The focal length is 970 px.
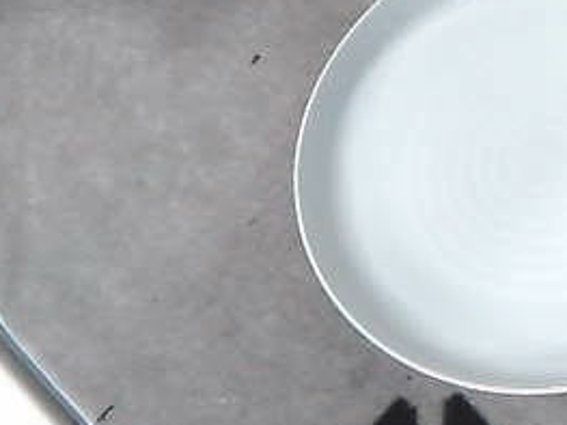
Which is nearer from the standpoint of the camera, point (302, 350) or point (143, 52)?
point (302, 350)

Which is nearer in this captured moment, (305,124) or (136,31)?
(305,124)

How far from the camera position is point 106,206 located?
1.405ft

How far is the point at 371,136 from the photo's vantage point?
0.380 metres

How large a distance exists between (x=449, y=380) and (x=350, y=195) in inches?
3.49

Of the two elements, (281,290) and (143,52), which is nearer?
(281,290)

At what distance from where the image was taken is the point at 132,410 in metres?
0.384

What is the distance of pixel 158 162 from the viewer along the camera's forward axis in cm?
42.6

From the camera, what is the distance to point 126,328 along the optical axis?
1.312ft

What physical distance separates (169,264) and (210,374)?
5.2cm

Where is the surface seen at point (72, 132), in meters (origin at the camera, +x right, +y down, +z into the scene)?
(-0.093, -0.036, 0.452)

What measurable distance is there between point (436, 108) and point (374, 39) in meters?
0.040

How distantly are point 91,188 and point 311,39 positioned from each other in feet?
0.376

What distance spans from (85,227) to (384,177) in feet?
0.445

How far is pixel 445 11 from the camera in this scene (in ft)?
1.265

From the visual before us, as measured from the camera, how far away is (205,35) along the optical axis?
44.3 centimetres

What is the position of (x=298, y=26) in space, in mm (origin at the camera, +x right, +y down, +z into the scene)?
(7, -81, 423)

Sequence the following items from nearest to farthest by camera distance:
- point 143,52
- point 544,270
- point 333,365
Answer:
point 544,270, point 333,365, point 143,52

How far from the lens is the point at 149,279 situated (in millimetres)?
405

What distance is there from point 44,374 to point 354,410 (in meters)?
0.135

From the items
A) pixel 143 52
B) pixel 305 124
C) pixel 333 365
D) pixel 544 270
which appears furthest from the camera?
pixel 143 52

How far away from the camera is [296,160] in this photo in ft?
1.226

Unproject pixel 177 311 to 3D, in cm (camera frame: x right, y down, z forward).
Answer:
(-4.1, 3.9, 39.3)
